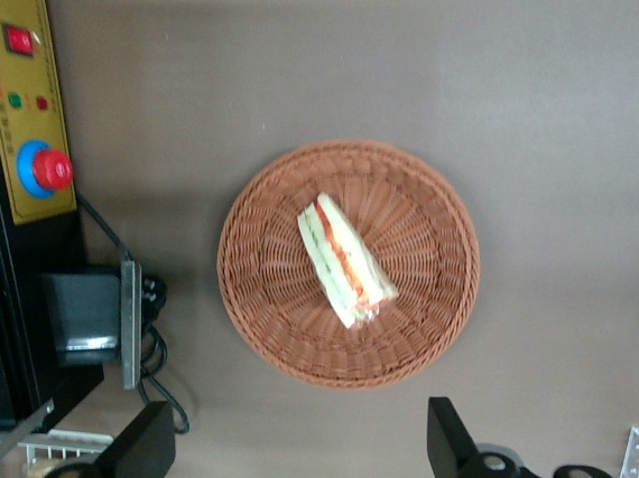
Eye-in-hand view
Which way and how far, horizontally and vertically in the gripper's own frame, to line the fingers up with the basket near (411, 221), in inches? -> right by 2.9 inches, up by 1.4 inches
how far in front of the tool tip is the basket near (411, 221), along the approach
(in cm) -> 36.3 centimetres
